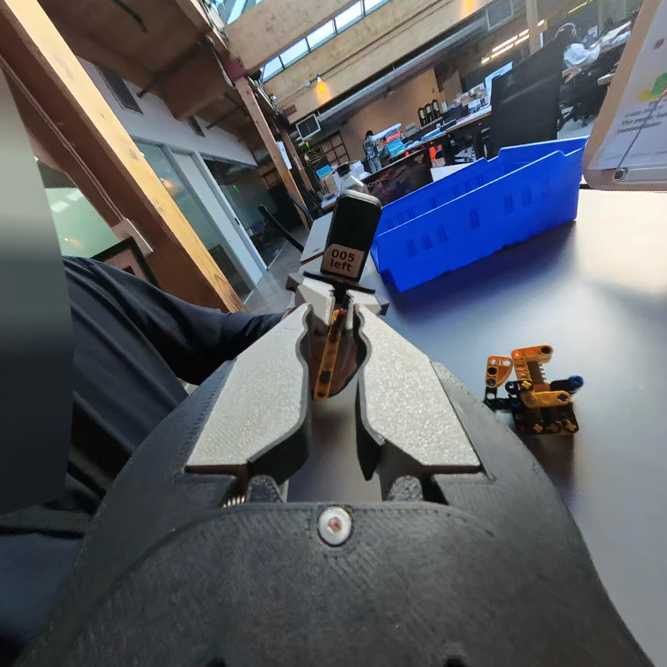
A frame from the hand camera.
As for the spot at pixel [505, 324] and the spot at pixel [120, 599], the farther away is the spot at pixel [505, 324].
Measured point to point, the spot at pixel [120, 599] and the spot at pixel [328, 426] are 25.1 cm apart.
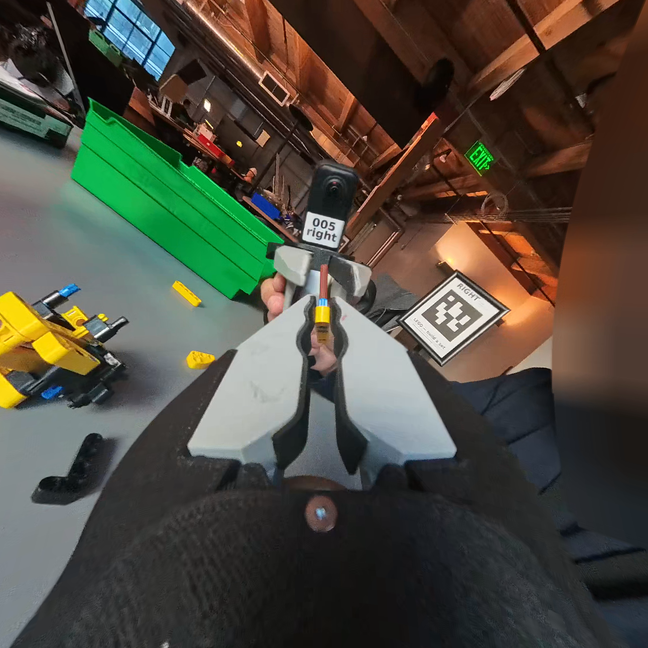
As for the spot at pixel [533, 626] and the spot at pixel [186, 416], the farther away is the spot at pixel [186, 416].
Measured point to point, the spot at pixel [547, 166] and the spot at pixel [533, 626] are 444.1 cm apart.
